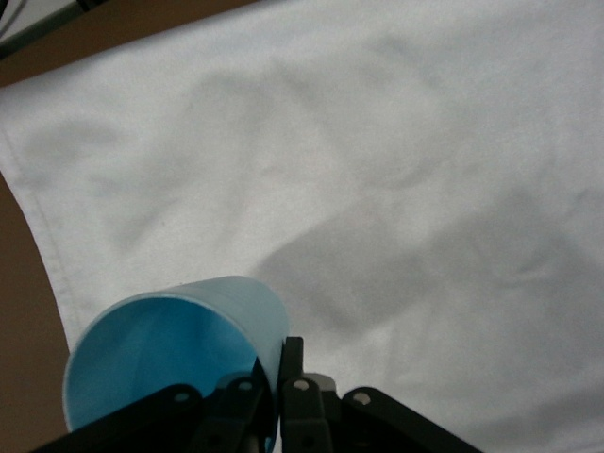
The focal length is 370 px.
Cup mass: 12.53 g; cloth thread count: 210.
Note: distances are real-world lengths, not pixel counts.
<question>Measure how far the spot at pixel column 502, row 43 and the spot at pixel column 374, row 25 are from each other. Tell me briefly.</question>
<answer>I'd say 3 inches.</answer>
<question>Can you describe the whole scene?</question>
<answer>A black gripper holds a light blue cup by its rim at the bottom of the view. Behind it is a white cloth with soft shadows across it, lying over a brown surface.</answer>
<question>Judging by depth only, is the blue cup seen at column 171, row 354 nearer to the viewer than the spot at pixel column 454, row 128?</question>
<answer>yes</answer>
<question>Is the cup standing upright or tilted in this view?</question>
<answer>Tilted</answer>
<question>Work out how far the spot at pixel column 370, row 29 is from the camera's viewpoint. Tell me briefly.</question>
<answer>I'd estimate 10 inches.</answer>
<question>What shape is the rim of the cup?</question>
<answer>The rim is round, appearing as an oval from this angle.</answer>
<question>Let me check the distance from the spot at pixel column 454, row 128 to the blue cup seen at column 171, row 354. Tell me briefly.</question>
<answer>Close to 9 inches.</answer>
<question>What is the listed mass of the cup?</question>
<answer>The cup's listed mass is 12.53 g.</answer>
